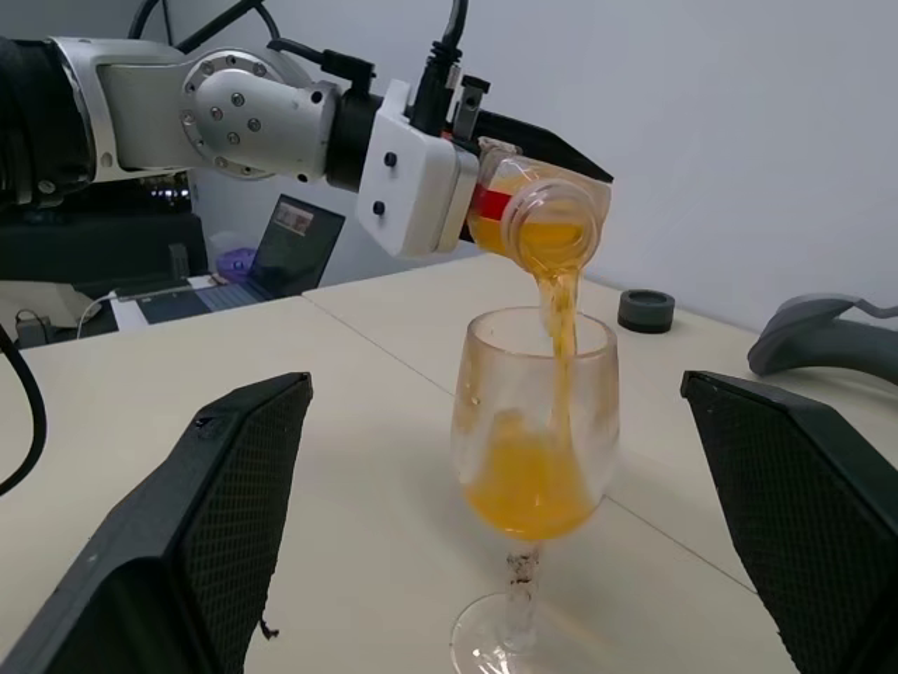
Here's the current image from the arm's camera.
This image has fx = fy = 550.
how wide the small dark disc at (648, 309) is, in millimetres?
61 millimetres
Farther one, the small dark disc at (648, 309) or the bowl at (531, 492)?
The small dark disc
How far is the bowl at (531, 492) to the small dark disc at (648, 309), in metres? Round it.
0.48 metres
